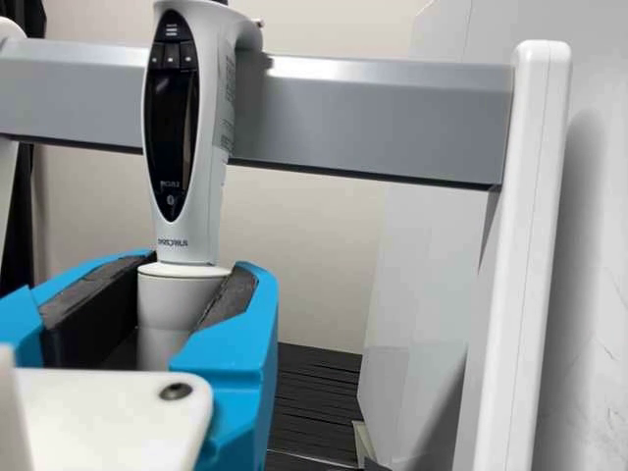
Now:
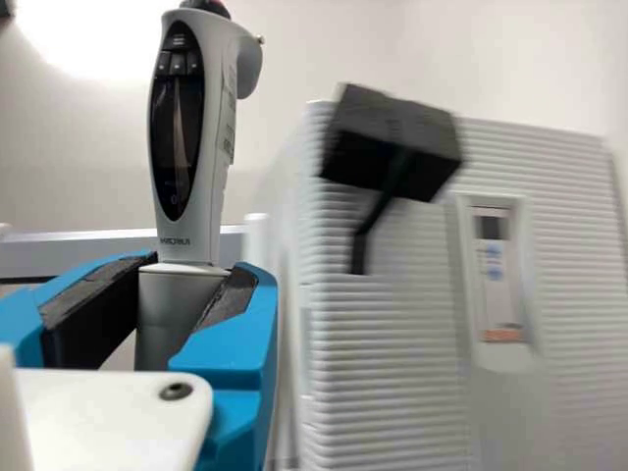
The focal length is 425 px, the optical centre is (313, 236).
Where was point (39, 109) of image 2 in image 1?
out of view
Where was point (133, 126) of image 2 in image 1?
out of view
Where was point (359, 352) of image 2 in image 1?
out of view
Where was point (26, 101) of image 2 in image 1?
out of view
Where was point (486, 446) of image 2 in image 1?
out of view
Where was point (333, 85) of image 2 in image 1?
out of view
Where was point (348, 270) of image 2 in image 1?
out of view
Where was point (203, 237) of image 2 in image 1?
moved
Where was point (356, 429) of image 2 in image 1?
out of view
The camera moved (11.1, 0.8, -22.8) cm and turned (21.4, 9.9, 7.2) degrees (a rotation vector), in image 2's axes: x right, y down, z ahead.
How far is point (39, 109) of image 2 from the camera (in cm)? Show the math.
Same point in image 1: out of view, so can't triangulate
Depth ≈ 115.5 cm
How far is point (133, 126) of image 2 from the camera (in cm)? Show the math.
Same point in image 1: out of view, so can't triangulate
Depth ≈ 115.0 cm
